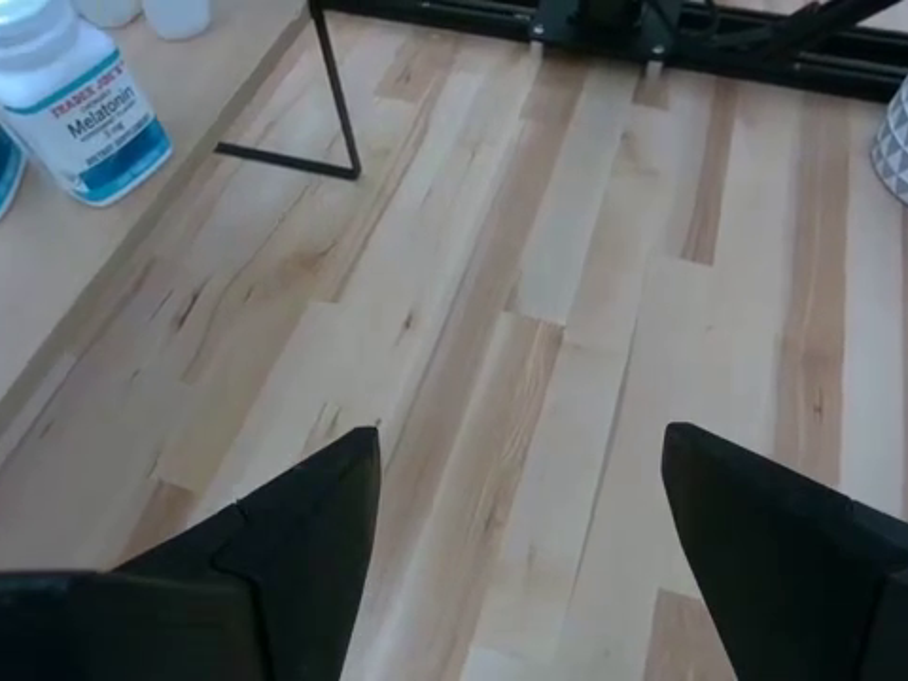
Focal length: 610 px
**Question:** Does aligning the hand with the white bottle @ (50, 72) involve moving right?
a: No b: Yes
**Answer:** a: No

**Question:** Along the gripper's forward direction, how far do the fingertips have left to the white bottle @ (50, 72)?
a: 170mm b: 81mm
**Answer:** a: 170mm

**Question:** vertical distance from gripper axis to the white bottle @ (50, 72) (end-effector frame)?
a: 76mm down b: 76mm up
**Answer:** b: 76mm up

